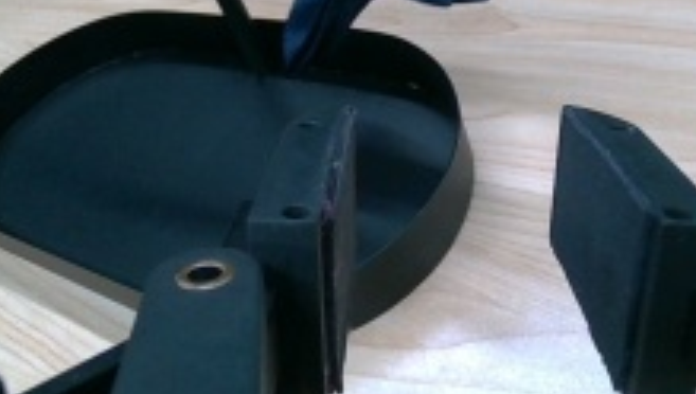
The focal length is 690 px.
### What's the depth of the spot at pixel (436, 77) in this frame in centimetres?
Approximately 29.8 cm

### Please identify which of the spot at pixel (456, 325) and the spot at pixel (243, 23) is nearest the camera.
The spot at pixel (456, 325)

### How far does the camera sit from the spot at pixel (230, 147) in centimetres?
Approximately 34.5 cm

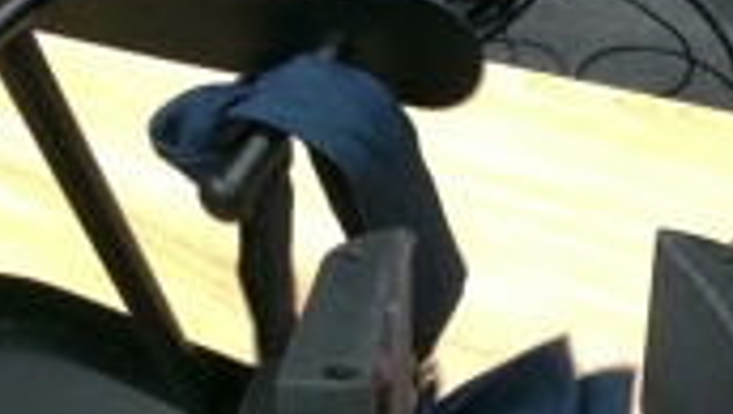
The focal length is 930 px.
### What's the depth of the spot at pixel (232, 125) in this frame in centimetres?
Approximately 15.4 cm

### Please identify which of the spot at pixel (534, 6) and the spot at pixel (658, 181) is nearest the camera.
The spot at pixel (658, 181)

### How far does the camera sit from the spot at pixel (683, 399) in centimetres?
Approximately 9.2 cm

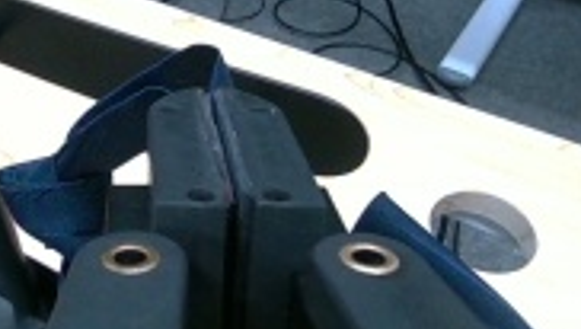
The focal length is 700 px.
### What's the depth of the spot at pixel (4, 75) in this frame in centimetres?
Approximately 41.0 cm

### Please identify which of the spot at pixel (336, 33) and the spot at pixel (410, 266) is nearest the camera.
The spot at pixel (410, 266)

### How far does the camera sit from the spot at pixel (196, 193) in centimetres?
Approximately 8.2 cm

